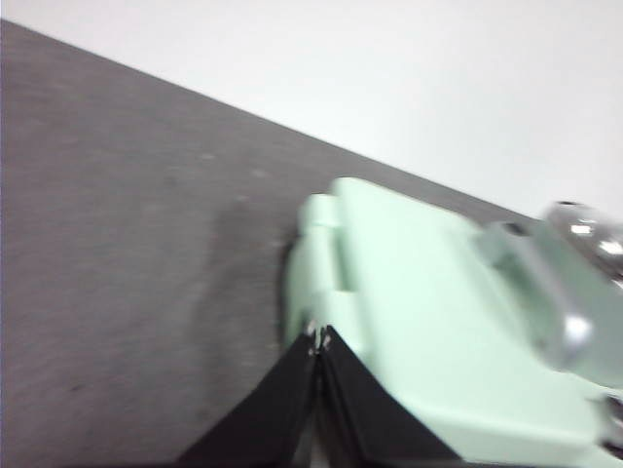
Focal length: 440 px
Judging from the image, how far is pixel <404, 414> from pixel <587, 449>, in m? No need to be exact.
It's about 0.27m.
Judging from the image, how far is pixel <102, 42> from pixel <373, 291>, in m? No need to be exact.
It's about 0.57m.
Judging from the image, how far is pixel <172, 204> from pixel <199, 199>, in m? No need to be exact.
It's about 0.03m.
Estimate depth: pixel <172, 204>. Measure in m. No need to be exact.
Its depth is about 0.43m.
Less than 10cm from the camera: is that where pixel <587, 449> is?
No
